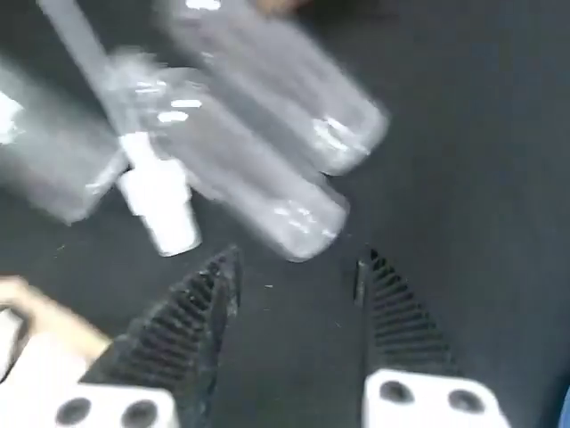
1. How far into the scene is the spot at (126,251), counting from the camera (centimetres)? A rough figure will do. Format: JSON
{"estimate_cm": 20}
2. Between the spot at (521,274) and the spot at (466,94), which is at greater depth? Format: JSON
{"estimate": "spot at (521,274)"}
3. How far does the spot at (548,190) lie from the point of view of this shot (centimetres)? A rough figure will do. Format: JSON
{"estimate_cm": 25}
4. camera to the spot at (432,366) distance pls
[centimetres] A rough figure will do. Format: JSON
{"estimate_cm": 9}
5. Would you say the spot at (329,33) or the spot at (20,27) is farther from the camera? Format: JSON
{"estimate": "spot at (329,33)"}
